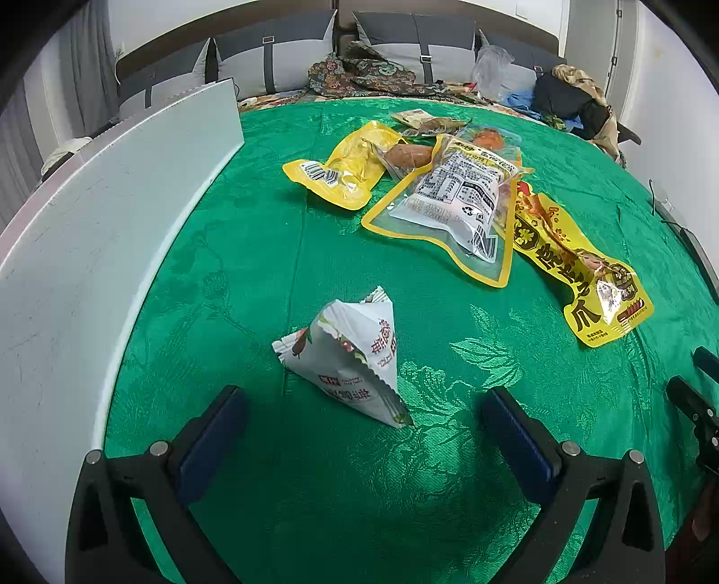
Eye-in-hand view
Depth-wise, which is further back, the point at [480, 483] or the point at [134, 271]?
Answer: point at [134, 271]
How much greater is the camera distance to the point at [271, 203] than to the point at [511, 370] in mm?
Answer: 82
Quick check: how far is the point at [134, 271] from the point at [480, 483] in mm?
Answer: 225
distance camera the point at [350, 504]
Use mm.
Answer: 87
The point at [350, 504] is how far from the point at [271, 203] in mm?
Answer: 207
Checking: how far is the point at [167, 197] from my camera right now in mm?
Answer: 164
